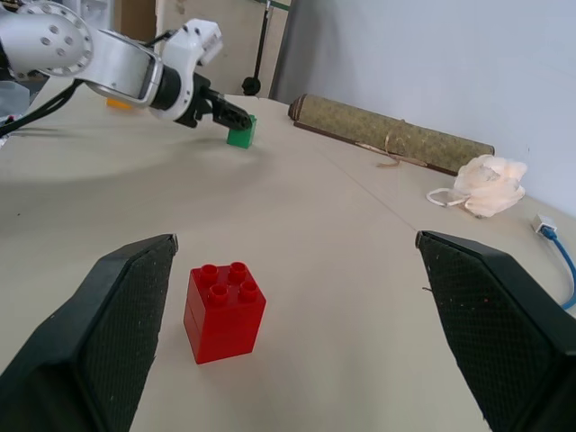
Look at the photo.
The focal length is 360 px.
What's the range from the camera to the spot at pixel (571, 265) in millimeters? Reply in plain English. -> Close to 392 millimeters.
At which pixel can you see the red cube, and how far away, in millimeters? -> (222, 311), 166 millimeters
